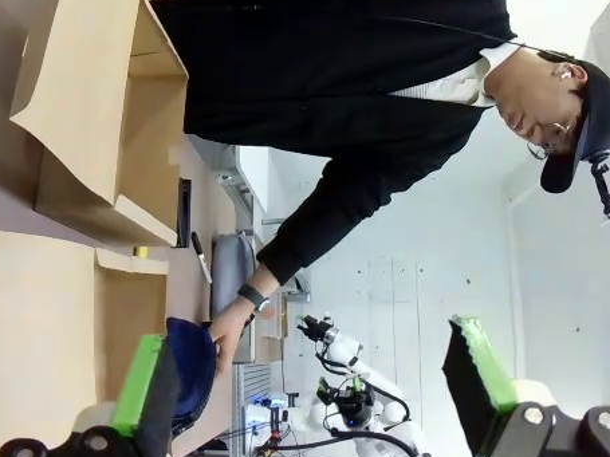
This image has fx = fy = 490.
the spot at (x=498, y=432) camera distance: 10cm.
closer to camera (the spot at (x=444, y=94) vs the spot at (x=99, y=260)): The spot at (x=99, y=260).
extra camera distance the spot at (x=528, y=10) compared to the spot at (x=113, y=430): 244cm.
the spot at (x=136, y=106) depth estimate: 63cm.
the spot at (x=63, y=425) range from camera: 30cm.
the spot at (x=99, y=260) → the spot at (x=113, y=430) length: 31cm.
